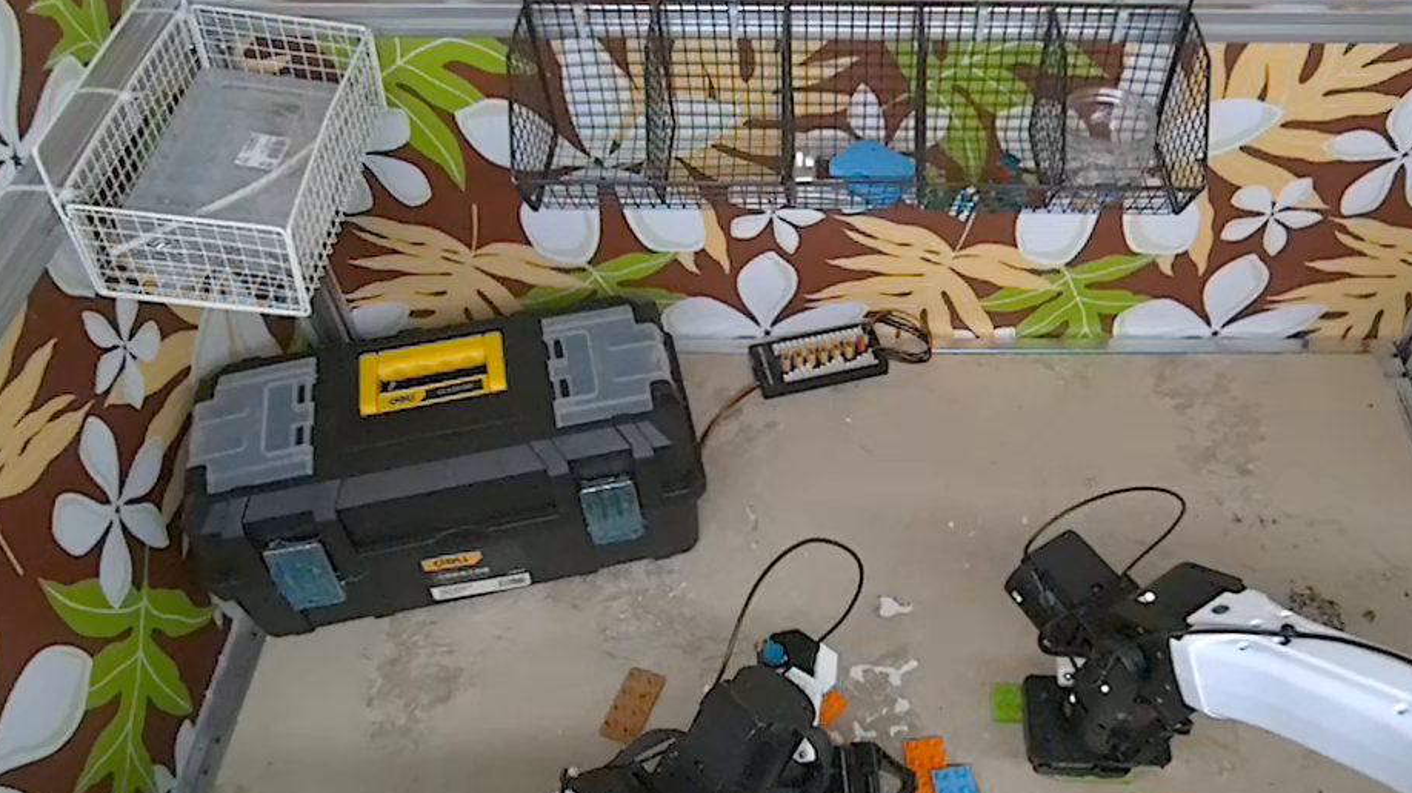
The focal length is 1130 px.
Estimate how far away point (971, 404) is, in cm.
119.0
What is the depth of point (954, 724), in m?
0.956
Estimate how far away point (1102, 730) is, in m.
0.762
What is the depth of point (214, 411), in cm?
94.8
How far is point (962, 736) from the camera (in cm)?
94.9
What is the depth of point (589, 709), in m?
0.956
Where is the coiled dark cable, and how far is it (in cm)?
(928, 351), 123.1 cm
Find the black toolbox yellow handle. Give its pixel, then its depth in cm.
(391, 463), 90.9 cm
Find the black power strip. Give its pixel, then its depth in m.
(785, 366), 1.201 m
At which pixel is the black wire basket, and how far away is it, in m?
(846, 83), 0.985 m
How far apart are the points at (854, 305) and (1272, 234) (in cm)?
44.1
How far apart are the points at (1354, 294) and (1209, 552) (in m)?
0.376
